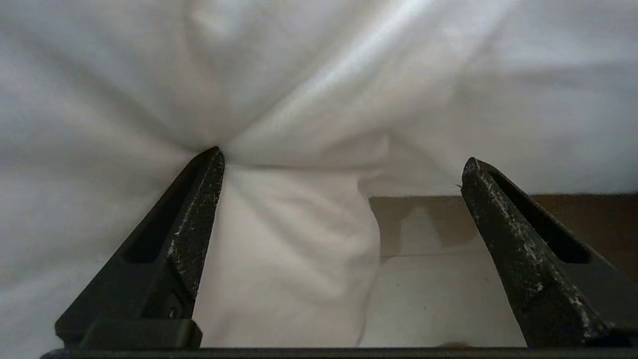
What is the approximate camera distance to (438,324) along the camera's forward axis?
56.3cm

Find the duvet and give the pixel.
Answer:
(288, 249)
